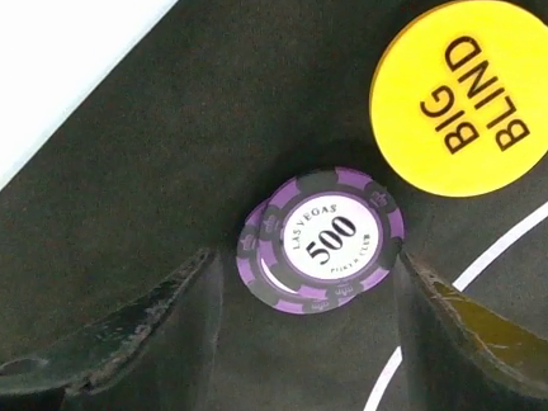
1. Please say whether the yellow button at (471, 84) lies to the right of the robot's hand. (yes/no)
yes
2. How much more must the gripper move forward for its fingers to be level with the yellow button at (471, 84)?
26 millimeters
